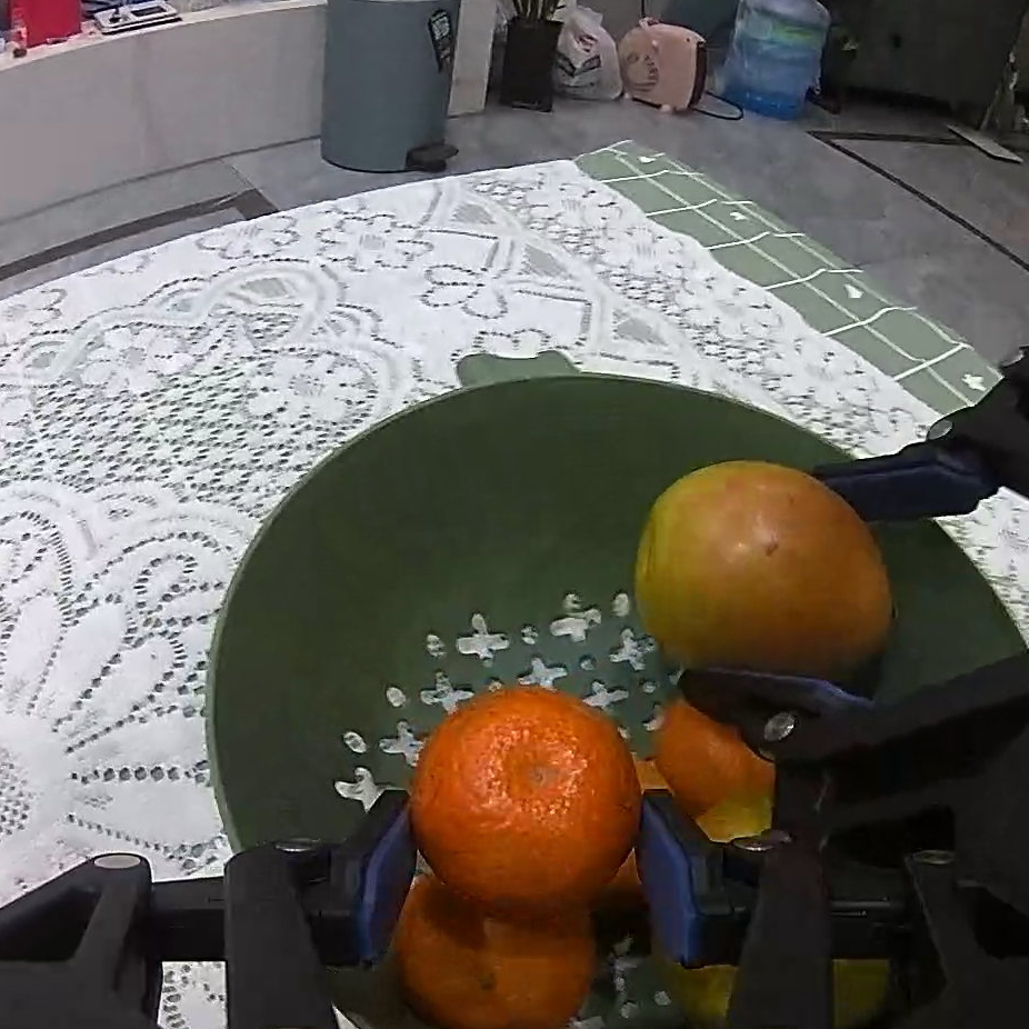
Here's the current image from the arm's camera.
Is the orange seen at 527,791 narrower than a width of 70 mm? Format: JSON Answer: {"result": true}
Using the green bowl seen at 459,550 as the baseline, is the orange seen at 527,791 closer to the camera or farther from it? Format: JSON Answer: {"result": "closer"}
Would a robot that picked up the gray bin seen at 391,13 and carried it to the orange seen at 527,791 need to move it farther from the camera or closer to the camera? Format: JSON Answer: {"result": "closer"}
